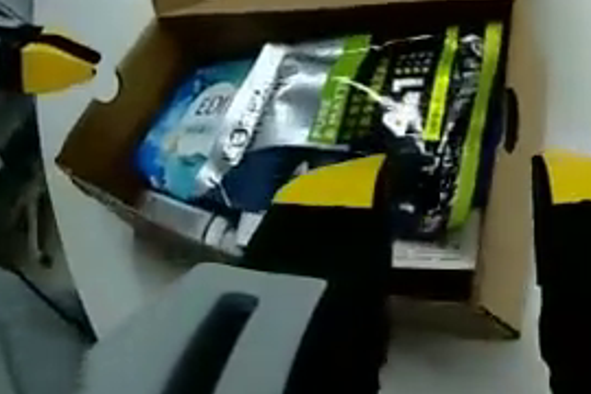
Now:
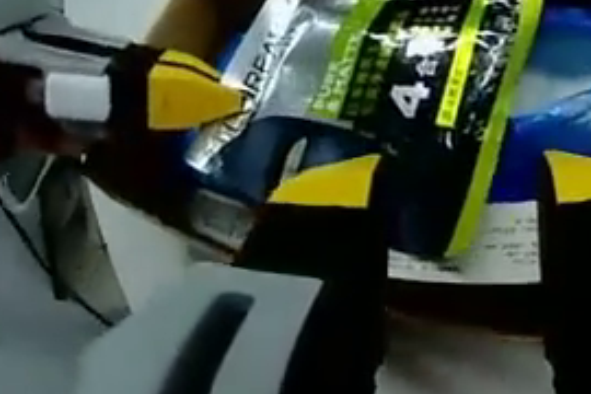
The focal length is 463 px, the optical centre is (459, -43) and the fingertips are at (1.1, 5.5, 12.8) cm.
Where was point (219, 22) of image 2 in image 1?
[182, 63]
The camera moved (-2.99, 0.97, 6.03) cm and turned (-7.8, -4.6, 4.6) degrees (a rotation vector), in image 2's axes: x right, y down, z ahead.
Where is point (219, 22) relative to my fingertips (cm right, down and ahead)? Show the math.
In image 1: (182, 63)
Lens distortion: too large to triangulate
Depth ≈ 28.7 cm
Right of the camera ≈ -16.5 cm
Down from the camera ≈ 4.5 cm
From the fingertips = (right, down, depth) − fingertips = (-16.5, 4.5, 28.7) − (1.1, 5.5, 12.8) = (-17.6, -1.0, 15.9) cm
If I closed now, would that point be between the fingertips? no
